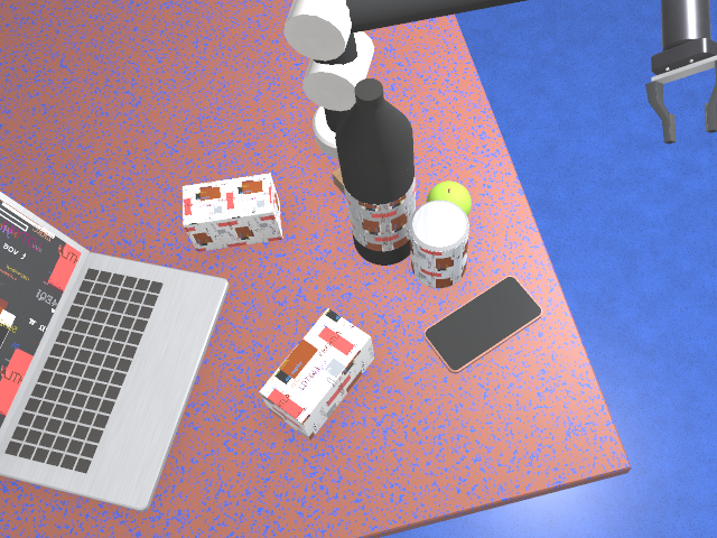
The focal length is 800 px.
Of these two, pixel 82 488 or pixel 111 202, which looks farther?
pixel 111 202

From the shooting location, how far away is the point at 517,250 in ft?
3.550

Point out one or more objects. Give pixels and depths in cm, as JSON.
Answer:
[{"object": "can", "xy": [438, 243], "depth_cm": 97.2}, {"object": "laptop", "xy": [47, 352], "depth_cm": 105.8}, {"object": "phone", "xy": [482, 324], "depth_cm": 102.8}, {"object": "box", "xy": [232, 212], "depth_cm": 106.0}]

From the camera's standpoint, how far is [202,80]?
1.268m

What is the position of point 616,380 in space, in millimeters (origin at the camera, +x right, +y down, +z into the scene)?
(596, 257, 1835)

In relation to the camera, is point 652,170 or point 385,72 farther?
point 652,170

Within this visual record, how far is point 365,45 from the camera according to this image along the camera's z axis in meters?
1.055

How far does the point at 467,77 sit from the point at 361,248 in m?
0.348

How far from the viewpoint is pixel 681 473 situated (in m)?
1.727

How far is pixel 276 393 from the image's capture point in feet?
3.086

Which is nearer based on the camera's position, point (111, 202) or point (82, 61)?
point (111, 202)

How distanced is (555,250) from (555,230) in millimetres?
59

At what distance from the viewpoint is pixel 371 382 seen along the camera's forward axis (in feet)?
3.323

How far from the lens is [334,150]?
3.788 feet

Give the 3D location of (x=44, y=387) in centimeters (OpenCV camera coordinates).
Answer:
(-40.2, 15.1, 103.5)

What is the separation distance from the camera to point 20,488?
990 millimetres

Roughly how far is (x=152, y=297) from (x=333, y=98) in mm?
359

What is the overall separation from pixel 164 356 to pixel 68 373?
0.407ft
